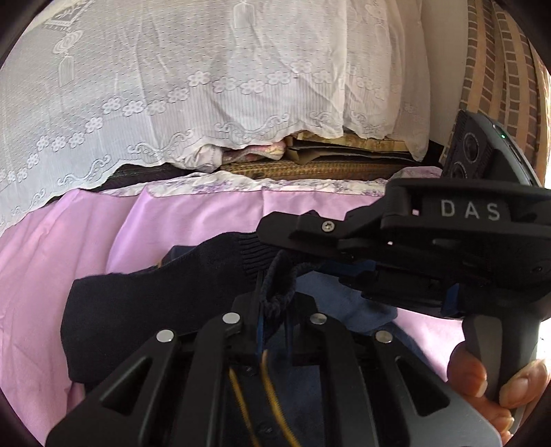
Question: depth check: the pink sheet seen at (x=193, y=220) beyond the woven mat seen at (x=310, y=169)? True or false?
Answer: false

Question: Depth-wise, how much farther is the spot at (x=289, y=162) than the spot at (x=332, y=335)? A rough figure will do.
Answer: 47 cm

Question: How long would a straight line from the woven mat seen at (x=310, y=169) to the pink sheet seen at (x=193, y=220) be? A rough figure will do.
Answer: 34 cm

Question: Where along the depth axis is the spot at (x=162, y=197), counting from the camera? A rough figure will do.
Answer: 35 cm

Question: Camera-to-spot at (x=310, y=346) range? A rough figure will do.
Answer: 7 cm

